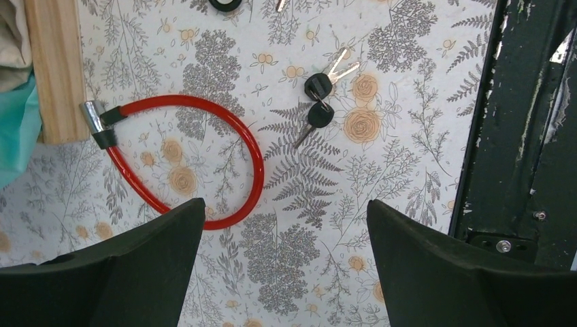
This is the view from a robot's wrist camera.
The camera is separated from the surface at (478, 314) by 63 mm.
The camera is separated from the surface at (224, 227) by 382 mm.
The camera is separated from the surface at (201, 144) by 367 mm.
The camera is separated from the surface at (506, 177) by 314 mm.
